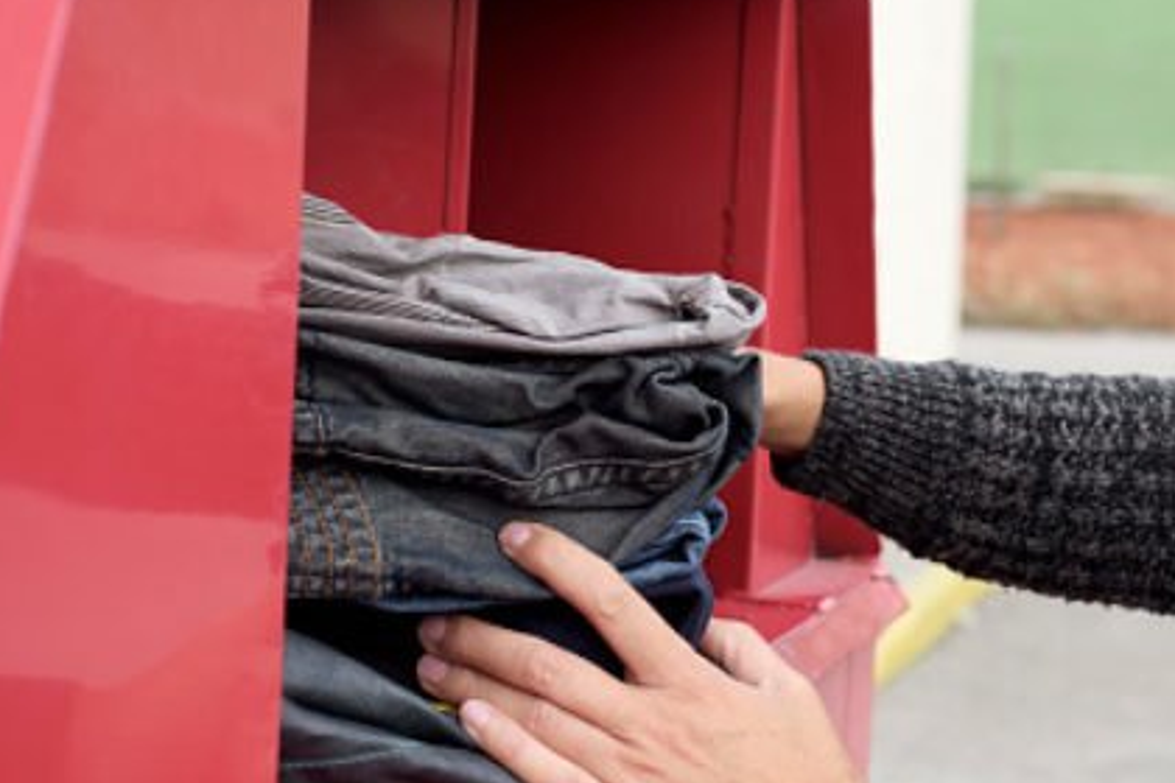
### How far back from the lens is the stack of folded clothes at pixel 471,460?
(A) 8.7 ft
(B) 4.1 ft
B

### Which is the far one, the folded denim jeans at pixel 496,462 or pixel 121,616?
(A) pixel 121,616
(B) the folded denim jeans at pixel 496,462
B

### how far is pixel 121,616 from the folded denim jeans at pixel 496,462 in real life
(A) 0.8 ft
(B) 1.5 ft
A

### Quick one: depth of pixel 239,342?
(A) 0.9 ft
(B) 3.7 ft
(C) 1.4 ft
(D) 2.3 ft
B

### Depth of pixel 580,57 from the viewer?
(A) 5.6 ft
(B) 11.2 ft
A

